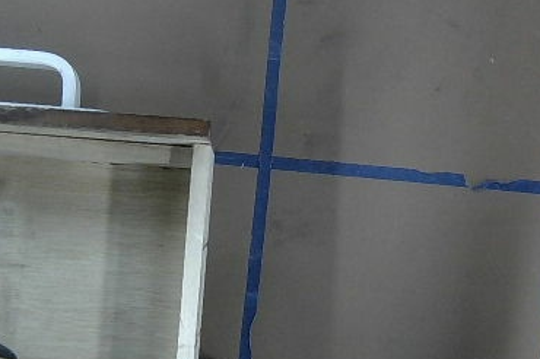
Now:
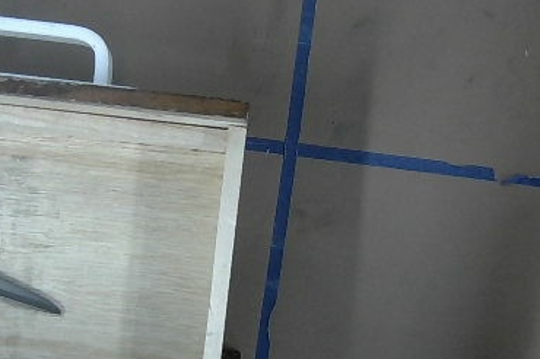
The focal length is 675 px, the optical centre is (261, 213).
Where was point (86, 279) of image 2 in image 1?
[63, 297]
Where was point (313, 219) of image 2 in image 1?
[289, 230]
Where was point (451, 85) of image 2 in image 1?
[419, 95]
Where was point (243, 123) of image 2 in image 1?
[206, 140]
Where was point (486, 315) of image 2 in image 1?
[463, 319]
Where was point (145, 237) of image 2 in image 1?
[118, 254]
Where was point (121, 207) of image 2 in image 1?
[95, 226]
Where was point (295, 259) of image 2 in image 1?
[273, 269]
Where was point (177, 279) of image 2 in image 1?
[151, 294]
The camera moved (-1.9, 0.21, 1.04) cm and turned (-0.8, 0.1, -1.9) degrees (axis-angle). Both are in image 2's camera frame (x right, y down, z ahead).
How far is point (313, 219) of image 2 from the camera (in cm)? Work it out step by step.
Match in image 1: (289, 230)
Lens distortion: small
Corrected for the turn = (289, 230) rotated by (0.8, -0.1, 1.9) degrees = (287, 221)
Disparity in x = 287 − 313 = -26 px
Pixels from centre = 287 − 261 = 26 px
Depth = (focal length × move right − pixels from centre × move ahead) / disparity = (675 × (-1.9) − 26 × 1.04) / (-26) = (-1282.5 − 27.04) / (-26) = -1309.54 / (-26) = 50.4 cm
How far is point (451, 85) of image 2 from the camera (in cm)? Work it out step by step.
Match in image 1: (419, 95)
Lens distortion: small
Corrected for the turn = (419, 95) rotated by (0.8, -0.1, 1.9) degrees = (422, 91)
Disparity in x = 422 − 451 = -29 px
Pixels from centre = 422 − 261 = 161 px
Depth = (focal length × move right − pixels from centre × move ahead) / disparity = (675 × (-1.9) − 161 × 1.04) / (-29) = (-1282.5 − 167.44) / (-29) = -1449.94 / (-29) = 50.0 cm
